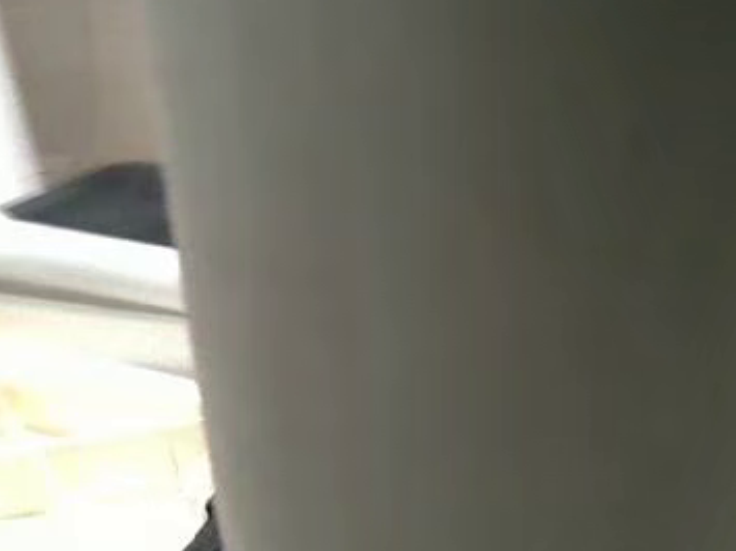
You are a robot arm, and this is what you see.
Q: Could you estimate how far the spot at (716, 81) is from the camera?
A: Its depth is about 3.8 cm.
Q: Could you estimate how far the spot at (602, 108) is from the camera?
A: Its depth is about 3.9 cm.
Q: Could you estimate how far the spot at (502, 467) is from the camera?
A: Its depth is about 4.6 cm.
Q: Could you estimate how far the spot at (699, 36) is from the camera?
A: Its depth is about 3.8 cm.
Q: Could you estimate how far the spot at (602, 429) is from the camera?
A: Its depth is about 4.4 cm.
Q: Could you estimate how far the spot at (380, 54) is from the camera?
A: Its depth is about 4.0 cm.
